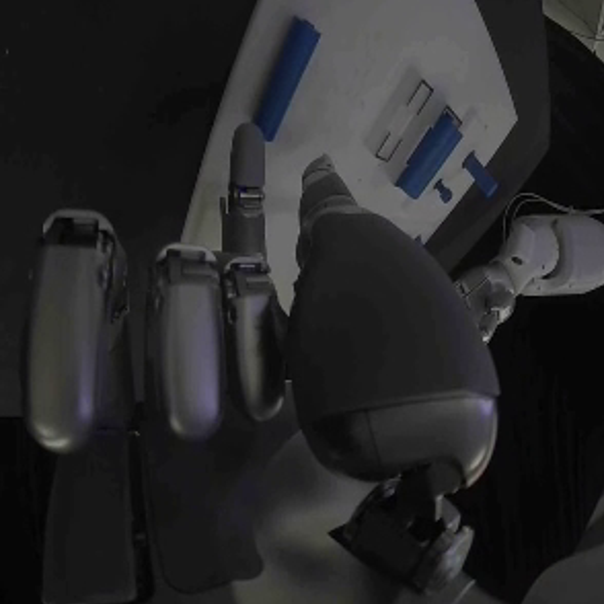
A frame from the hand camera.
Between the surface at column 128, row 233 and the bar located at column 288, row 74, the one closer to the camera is the bar located at column 288, row 74.
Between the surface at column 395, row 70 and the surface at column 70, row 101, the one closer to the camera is the surface at column 70, row 101.
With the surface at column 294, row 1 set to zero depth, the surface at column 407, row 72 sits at 6 cm.
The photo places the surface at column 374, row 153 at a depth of 19 cm.
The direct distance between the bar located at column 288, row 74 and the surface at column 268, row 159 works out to 5 cm.
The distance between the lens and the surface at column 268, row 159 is 16 cm.
